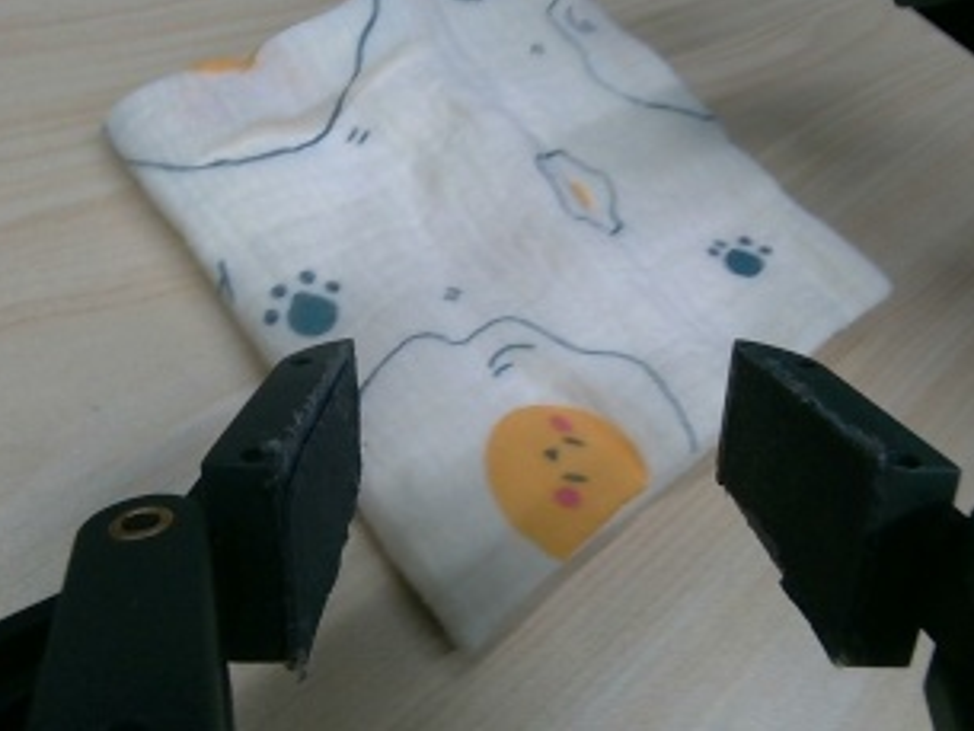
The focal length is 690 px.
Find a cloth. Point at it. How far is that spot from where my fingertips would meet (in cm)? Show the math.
Where the fingertips would meet: at (545, 387), depth ≈ 11.2 cm
Cloth: at (451, 183), depth ≈ 16.7 cm
Ahead = object depth - fingertip depth = 16.7 - 11.2 = 5.5 cm
Right of the fingertips ≈ -1.7 cm
Down from the fingertips ≈ -4.6 cm
Total distance = √(ahead² + right² + down²) = √(5.5² + (-1.7)² + (-4.6)²) = 7.4 cm
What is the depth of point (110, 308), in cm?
14.3
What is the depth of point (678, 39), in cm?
26.5
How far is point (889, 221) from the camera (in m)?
0.236
